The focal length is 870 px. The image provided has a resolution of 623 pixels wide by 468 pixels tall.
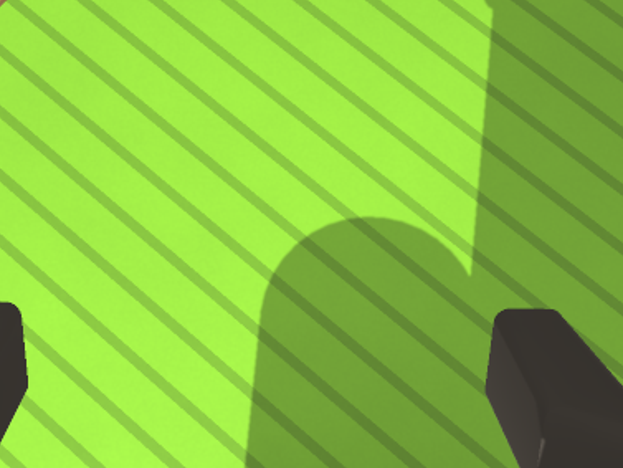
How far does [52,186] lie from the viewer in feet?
0.546

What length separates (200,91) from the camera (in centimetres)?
17.1

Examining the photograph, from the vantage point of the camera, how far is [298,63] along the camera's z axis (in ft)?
0.568

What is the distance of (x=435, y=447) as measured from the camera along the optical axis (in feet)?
0.515

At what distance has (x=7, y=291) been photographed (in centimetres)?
16.2

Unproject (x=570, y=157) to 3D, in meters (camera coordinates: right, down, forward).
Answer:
(0.050, -0.015, 0.170)

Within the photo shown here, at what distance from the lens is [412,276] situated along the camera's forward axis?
0.537 feet

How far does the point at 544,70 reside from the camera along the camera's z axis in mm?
174

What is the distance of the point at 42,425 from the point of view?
0.512 feet

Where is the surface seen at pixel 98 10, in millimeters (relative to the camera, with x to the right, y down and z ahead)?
(-43, -45, 175)

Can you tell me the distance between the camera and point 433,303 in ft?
0.534

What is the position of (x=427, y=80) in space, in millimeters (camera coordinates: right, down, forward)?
(23, -30, 173)
